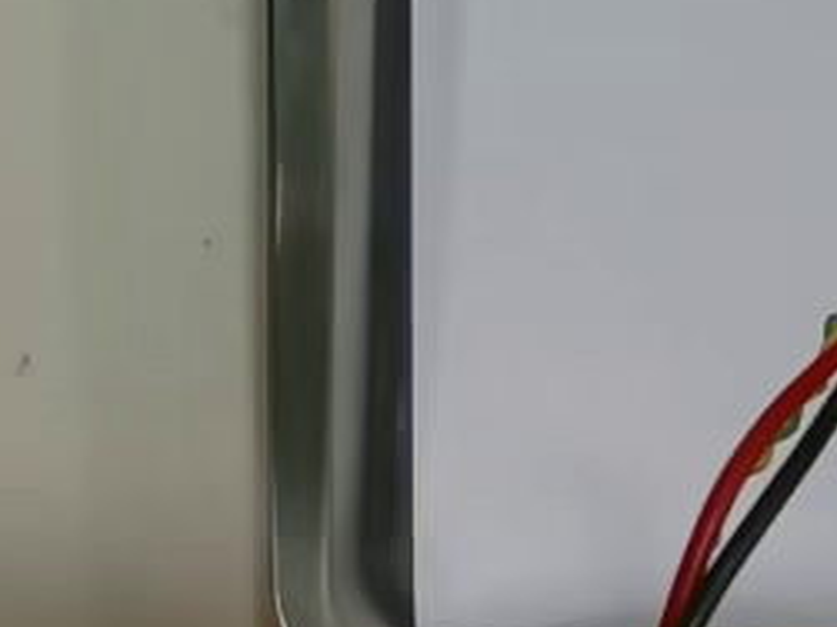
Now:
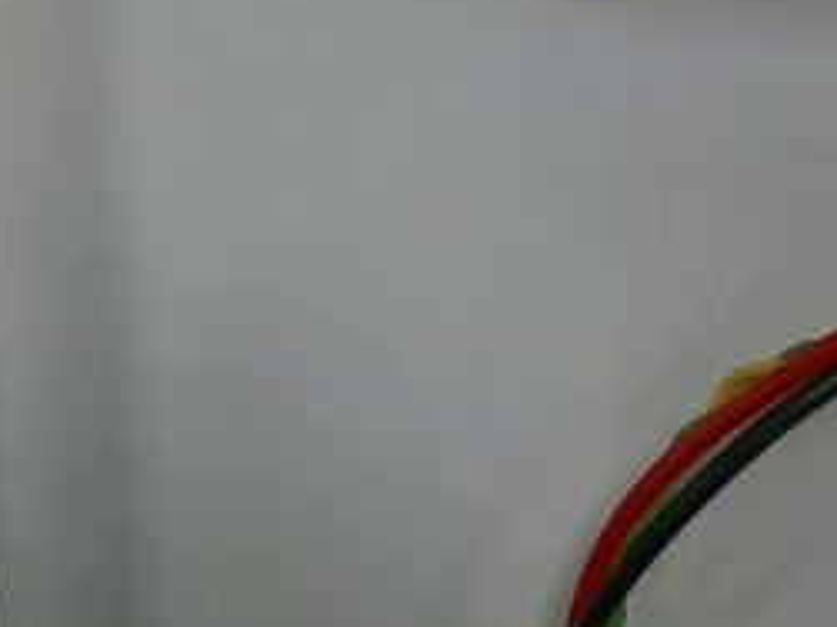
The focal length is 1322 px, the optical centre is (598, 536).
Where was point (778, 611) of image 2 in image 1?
out of view
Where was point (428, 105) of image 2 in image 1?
out of view
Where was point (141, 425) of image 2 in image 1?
out of view
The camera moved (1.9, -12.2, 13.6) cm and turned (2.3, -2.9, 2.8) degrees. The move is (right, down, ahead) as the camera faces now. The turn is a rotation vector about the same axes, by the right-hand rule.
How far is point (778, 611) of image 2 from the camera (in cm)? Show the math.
Same point in image 1: out of view, so can't triangulate
Depth ≈ 10.4 cm
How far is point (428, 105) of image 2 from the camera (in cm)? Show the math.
Same point in image 1: out of view, so can't triangulate
Depth ≈ 9.4 cm
